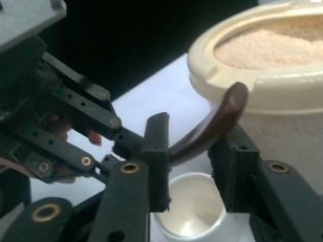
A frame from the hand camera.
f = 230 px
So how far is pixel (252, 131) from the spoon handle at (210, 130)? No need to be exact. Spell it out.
twelve centimetres
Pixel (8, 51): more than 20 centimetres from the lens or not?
no
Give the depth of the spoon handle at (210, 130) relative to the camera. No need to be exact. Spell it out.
eight centimetres
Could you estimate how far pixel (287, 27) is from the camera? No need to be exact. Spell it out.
twenty-five centimetres
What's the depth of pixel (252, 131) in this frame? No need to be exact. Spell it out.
eighteen centimetres
